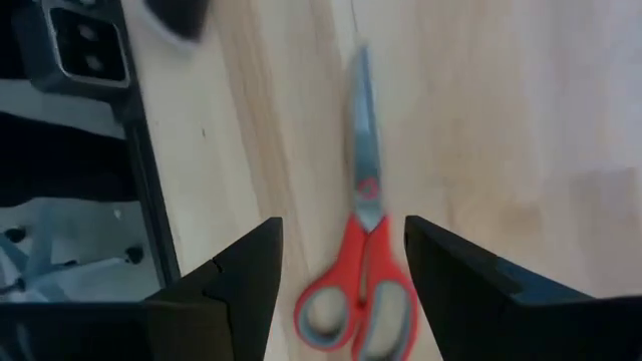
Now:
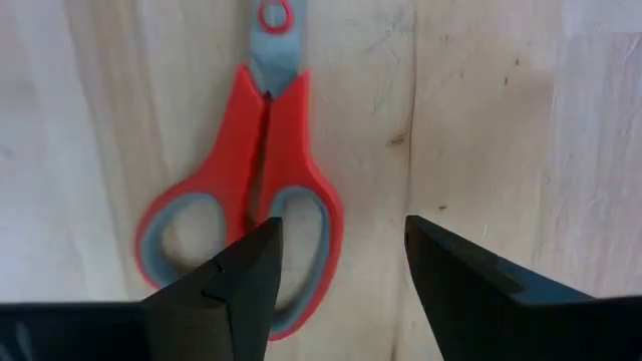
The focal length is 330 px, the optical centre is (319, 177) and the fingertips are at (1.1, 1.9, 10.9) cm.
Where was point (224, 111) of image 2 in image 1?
[342, 239]
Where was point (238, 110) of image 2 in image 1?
[349, 238]
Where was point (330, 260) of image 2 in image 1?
[413, 326]
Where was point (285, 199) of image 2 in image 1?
[381, 287]
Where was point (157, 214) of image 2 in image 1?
[306, 300]
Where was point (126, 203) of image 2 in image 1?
[288, 293]
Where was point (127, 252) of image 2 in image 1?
[288, 323]
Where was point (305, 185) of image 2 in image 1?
[392, 279]
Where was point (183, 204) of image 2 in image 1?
[320, 292]
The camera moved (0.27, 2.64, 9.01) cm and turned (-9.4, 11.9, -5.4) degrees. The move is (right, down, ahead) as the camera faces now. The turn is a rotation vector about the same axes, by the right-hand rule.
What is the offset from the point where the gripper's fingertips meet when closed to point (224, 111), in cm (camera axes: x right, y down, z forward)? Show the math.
In image 1: (342, 239)
Lens distortion: small
Corrected for the turn = (342, 239) rotated by (9.4, -11.9, 5.4) degrees = (270, 183)
Shift in y = 183 - 111 = 72 px
Pixels from centre = 183 - 177 = 6 px
Depth = (focal length · move down - pixels from centre · move ahead) / shift = (330 · 2.64 - 6 · 9.01) / 72 = (871.2 - 54.06) / 72 = 817.14 / 72 = 11.3 cm
Right of the camera = (x - centre x) · depth / focal length = (224 - 319) · 11.3 / 330 = -3.3 cm
Down from the camera = (y - centre y) · depth / focal length = (111 - 177) · 11.3 / 330 = -2.3 cm
From the fingertips = (right, down, depth) - fingertips = (-3.3, -2.3, 11.3) - (1.1, 1.9, 10.9) = (-4.4, -4.2, 0.4) cm
Would closing now pinch that exact spot? no
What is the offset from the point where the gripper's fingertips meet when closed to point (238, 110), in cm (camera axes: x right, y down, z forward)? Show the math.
In image 1: (349, 238)
Lens distortion: small
Corrected for the turn = (349, 238) rotated by (9.4, -11.9, 5.4) degrees = (277, 182)
Shift in y = 182 - 110 = 72 px
Pixels from centre = 182 - 177 = 5 px
Depth = (focal length · move down - pixels from centre · move ahead) / shift = (330 · 2.64 - 5 · 9.01) / 72 = (871.2 - 45.05) / 72 = 826.15 / 72 = 11.5 cm
Right of the camera = (x - centre x) · depth / focal length = (238 - 319) · 11.5 / 330 = -2.8 cm
Down from the camera = (y - centre y) · depth / focal length = (110 - 177) · 11.5 / 330 = -2.3 cm
From the fingertips = (right, down, depth) - fingertips = (-2.8, -2.3, 11.5) - (1.1, 1.9, 10.9) = (-3.9, -4.2, 0.6) cm
Would closing now pinch that exact spot? no
